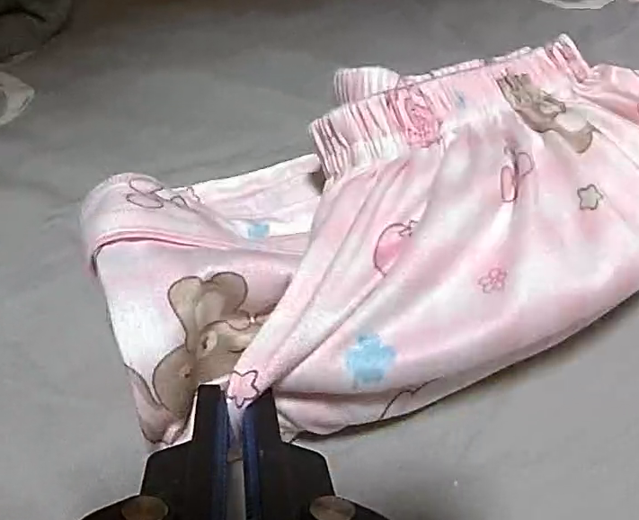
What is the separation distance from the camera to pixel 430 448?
0.13 meters

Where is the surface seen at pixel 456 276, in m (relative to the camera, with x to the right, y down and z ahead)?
(0.033, 0.004, 0.131)

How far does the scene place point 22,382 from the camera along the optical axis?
0.13 metres

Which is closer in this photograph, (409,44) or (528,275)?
(528,275)

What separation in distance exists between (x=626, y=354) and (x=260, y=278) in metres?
0.12

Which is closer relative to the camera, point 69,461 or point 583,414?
point 69,461

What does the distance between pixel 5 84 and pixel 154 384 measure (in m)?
0.24

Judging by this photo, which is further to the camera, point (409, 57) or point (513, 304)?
point (409, 57)

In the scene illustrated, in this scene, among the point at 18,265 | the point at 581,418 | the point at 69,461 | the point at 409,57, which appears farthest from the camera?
the point at 409,57

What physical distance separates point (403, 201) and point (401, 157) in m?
0.02

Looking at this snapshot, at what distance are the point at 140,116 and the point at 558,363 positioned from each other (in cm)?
20.0

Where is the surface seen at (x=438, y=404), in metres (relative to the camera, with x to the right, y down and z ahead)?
(0.032, 0.037, 0.139)

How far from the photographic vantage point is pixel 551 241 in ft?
0.45

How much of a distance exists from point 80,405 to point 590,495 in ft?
0.45

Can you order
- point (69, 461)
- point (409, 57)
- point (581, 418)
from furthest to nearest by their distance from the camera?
point (409, 57) → point (581, 418) → point (69, 461)

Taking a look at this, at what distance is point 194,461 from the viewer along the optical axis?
9.1cm

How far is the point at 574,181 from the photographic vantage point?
0.15 meters

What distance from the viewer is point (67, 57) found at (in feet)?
0.94

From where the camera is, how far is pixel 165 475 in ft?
0.28

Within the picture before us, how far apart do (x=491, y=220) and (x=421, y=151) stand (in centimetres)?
2.8

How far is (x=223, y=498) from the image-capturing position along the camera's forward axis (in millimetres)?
85

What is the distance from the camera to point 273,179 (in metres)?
0.18

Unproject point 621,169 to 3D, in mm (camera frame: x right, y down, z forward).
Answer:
(94, -27, 151)
